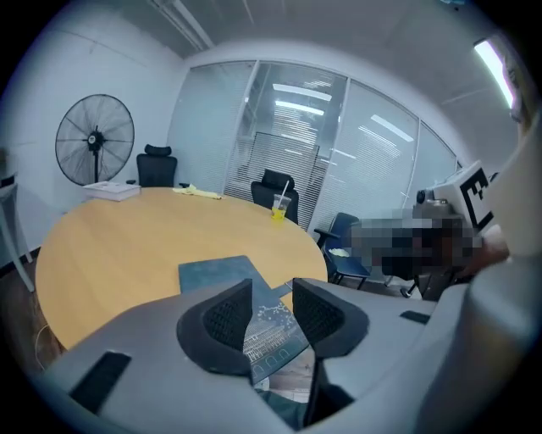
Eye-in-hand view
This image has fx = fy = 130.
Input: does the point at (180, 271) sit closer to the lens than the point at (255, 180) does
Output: yes
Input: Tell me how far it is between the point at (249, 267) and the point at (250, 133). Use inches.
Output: 57.4
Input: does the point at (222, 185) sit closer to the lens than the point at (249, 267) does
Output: no
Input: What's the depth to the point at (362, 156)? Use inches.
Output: 44.9
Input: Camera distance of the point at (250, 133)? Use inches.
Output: 50.0
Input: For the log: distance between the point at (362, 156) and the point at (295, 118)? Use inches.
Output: 32.9
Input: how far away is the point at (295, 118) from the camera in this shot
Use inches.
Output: 46.1
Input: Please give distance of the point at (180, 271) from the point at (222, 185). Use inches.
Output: 54.3
